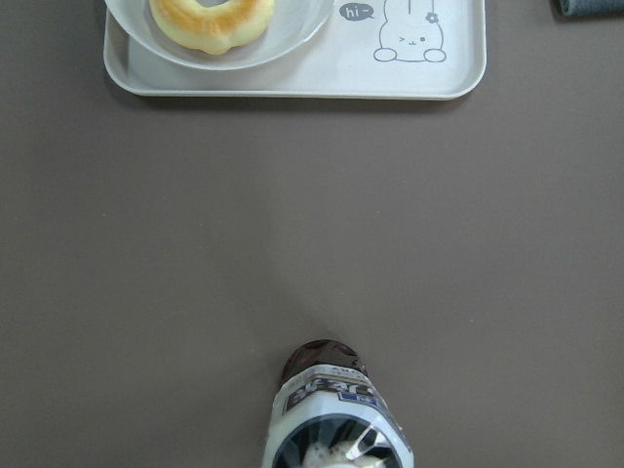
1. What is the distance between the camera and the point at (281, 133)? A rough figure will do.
37 centimetres
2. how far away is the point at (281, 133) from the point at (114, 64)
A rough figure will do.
15 centimetres
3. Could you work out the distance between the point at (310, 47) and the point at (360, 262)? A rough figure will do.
18 centimetres
